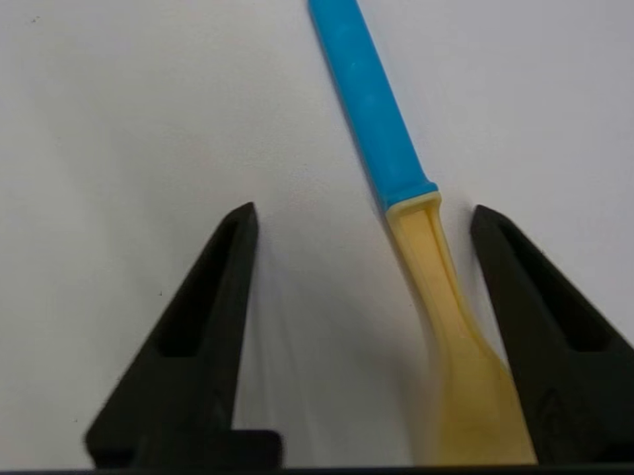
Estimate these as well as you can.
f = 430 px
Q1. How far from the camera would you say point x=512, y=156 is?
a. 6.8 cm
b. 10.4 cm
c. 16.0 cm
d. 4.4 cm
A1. b. 10.4 cm

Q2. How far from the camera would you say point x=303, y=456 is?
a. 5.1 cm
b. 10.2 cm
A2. b. 10.2 cm

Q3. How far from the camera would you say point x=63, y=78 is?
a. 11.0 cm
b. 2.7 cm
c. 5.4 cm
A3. a. 11.0 cm

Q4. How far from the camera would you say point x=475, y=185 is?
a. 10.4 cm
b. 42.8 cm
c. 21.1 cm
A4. a. 10.4 cm

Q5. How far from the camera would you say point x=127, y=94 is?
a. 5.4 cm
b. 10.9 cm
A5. b. 10.9 cm

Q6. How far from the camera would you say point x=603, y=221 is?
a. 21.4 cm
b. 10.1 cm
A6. b. 10.1 cm

